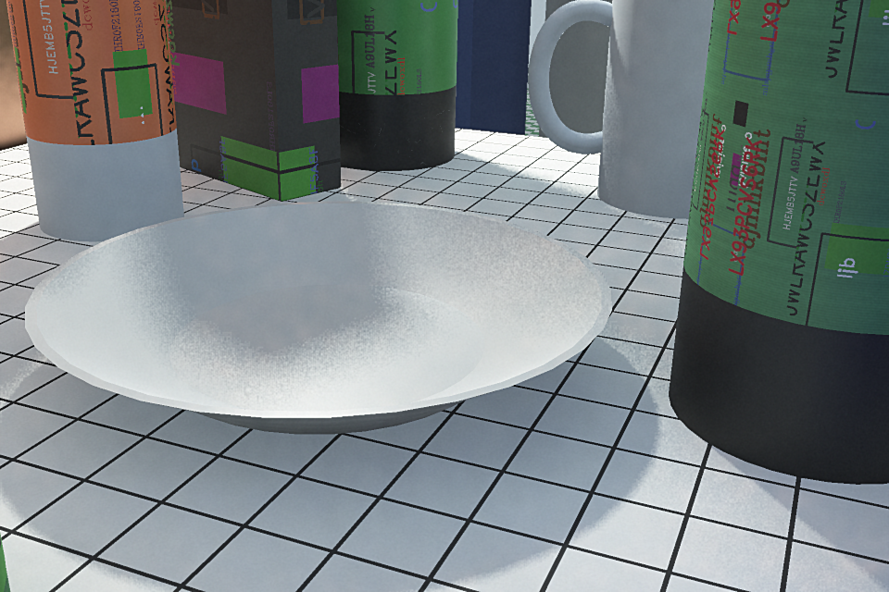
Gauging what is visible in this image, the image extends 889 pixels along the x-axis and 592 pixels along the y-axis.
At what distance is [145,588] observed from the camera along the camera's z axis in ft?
0.638

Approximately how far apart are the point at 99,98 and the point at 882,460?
0.987 feet

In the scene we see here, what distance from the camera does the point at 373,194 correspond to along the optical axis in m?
0.465

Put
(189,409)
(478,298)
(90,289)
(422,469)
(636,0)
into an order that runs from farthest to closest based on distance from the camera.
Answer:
(636,0) → (478,298) → (90,289) → (422,469) → (189,409)

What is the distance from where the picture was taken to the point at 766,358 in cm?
23.2

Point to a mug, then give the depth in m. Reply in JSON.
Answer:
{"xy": [636, 99], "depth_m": 0.427}

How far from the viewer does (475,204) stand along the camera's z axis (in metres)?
0.452

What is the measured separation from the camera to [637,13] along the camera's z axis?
41.6cm

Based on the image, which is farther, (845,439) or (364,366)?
(364,366)

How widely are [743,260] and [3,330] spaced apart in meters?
0.229

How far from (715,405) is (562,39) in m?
2.734

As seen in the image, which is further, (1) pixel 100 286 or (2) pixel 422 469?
(1) pixel 100 286

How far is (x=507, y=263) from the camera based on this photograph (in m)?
0.331

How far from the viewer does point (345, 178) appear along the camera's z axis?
0.491m

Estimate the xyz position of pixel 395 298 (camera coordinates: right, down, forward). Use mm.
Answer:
(-17, 1, 331)

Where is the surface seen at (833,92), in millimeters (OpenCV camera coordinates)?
(83, -43, 205)

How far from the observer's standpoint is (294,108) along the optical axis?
440mm

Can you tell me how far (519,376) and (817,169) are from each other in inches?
3.23
